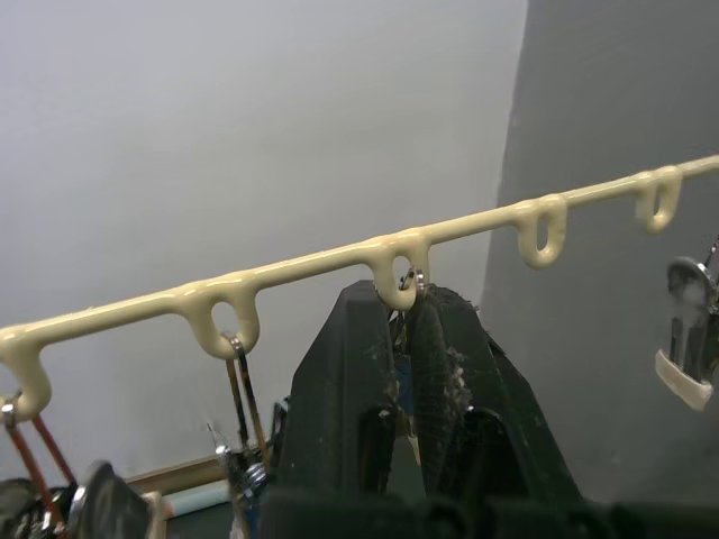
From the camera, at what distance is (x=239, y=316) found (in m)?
0.091

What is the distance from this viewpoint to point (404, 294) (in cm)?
9.1

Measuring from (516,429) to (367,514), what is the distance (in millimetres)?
25

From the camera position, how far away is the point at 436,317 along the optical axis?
0.079m

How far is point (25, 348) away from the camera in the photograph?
0.085m

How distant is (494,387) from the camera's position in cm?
6.5

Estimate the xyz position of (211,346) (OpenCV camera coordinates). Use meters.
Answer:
(-0.031, 0.016, 0.091)

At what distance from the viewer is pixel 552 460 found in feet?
0.195

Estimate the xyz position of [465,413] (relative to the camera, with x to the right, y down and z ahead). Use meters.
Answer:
(0.015, 0.020, 0.062)

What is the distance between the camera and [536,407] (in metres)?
0.065

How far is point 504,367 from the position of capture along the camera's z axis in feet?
0.235

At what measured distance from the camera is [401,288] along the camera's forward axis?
0.303 ft

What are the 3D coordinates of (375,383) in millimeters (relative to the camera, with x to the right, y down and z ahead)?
(2, 17, 65)

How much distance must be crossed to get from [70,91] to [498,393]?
0.739 meters

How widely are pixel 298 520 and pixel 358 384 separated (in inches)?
0.86
